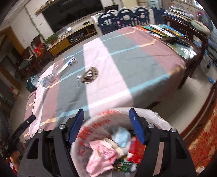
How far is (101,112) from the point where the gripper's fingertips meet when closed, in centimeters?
10.2

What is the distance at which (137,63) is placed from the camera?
286 mm

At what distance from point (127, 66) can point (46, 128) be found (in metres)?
0.403

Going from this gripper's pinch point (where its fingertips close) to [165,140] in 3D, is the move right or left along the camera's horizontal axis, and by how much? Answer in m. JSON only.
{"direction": "right", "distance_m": 0.056}

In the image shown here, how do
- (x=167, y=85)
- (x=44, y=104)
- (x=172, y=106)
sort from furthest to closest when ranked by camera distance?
(x=172, y=106)
(x=44, y=104)
(x=167, y=85)

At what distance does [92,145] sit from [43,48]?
2707mm

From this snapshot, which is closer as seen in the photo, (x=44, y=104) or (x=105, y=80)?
(x=105, y=80)

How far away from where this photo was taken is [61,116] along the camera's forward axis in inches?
9.93

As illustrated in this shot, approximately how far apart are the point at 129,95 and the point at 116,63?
0.498 feet

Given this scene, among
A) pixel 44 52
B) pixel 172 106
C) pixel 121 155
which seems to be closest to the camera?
pixel 121 155

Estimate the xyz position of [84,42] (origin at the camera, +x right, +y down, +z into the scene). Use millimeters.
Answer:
(-607, -1222, 1910)

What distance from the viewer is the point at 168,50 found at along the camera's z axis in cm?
26.6

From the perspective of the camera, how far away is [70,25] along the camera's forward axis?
1779mm

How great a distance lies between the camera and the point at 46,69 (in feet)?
6.156

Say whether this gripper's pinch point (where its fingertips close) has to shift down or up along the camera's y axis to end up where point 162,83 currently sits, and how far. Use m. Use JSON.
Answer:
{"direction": "up", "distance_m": 0.052}

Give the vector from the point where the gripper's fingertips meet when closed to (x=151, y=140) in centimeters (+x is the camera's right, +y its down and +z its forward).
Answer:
(3.5, 0.7, -7.7)

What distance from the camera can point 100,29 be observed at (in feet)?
4.069

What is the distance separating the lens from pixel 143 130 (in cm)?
6.7

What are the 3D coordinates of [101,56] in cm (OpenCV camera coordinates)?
(-3.0, -15.1, 37.7)

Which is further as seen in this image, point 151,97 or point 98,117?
point 151,97

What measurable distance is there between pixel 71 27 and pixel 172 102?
9.350ft

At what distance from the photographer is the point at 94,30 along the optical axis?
1903 mm

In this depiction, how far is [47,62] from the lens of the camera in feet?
7.042

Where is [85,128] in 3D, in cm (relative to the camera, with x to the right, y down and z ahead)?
(-5.9, 11.0, 20.5)

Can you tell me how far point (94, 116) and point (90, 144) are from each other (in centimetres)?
10.7

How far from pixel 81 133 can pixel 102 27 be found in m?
1.564

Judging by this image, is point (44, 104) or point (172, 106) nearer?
point (44, 104)
